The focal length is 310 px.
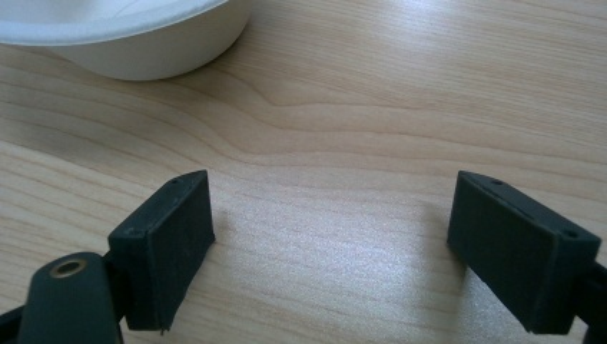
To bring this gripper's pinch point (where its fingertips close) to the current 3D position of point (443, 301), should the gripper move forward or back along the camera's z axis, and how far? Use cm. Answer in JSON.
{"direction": "back", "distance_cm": 1.8}

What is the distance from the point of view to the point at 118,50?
0.331 feet

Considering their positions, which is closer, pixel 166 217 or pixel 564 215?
pixel 166 217

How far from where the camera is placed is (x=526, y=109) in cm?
12.8

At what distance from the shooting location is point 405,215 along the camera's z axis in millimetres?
107

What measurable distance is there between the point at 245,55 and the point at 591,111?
0.150 metres

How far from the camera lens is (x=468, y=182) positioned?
0.264 feet

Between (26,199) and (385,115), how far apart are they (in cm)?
13.8

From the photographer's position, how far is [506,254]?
0.069 meters

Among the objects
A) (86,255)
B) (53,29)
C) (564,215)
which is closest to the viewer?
(86,255)

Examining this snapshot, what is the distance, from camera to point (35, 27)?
85 mm

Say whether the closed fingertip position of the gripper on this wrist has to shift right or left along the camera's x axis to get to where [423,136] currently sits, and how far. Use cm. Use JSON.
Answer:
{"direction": "right", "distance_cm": 3.8}

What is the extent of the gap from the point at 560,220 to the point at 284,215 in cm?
7.4

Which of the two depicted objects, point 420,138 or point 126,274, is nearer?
point 126,274

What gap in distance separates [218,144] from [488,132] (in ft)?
0.351

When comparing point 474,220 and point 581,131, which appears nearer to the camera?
point 474,220

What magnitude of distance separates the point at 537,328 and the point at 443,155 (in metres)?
0.068

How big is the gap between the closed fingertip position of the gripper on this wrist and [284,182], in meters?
0.016

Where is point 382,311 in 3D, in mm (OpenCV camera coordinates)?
(24, 42, 93)

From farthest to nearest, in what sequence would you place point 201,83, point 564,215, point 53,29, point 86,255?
point 201,83 > point 564,215 > point 53,29 > point 86,255

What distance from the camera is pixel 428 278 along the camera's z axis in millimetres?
98

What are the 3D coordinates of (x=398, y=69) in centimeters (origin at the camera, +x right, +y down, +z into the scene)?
(4.3, -4.6, 13.9)

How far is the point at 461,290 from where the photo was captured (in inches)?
3.78

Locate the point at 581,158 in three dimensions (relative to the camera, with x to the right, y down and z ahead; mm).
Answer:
(106, -5, 118)

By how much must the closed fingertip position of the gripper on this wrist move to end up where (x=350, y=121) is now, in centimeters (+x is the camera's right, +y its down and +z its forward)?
(1.0, -2.7, 1.3)

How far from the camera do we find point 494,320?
0.092 metres

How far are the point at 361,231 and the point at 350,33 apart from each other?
98mm
